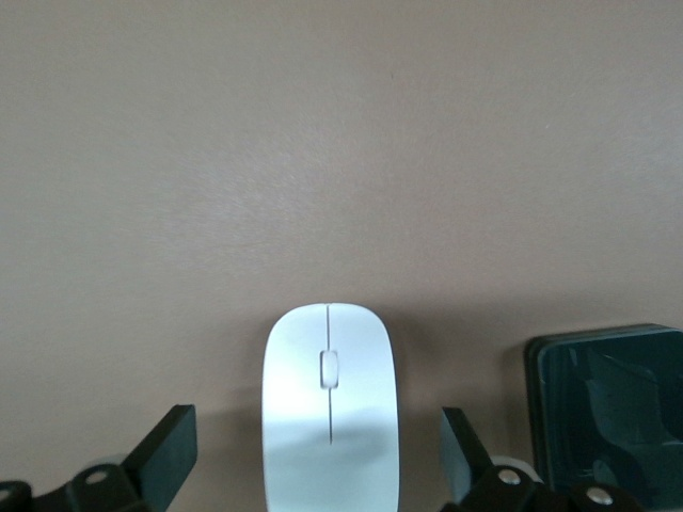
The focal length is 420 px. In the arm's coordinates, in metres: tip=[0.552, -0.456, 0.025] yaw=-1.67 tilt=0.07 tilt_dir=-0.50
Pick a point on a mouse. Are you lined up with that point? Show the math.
Mouse: pixel (331, 410)
Spot straight below the gripper: (319, 411)
Offset right in the picture ~ 0.005 m
Offset up in the picture ~ 0.000 m
Picture right, in the arm's axes = (cos(yaw), sin(yaw)) = (cos(-1.67), sin(-1.67)) = (-0.099, -0.995)
Picture up, in the arm's axes = (-sin(yaw), cos(yaw)) = (0.995, -0.099)
Move = offset right * picture right + offset up * picture up = 0.005 * (-0.099, -0.995) + 0.000 * (0.995, -0.099) = (0.000, -0.005) m
Target = tip + move = (0.552, -0.456) + (0.000, -0.005) = (0.552, -0.461) m
Length of the move = sqrt(0.000**2 + (-0.005)**2) = 0.005 m
Lined up (within 0.02 m)? 0.005 < 0.02, so yes
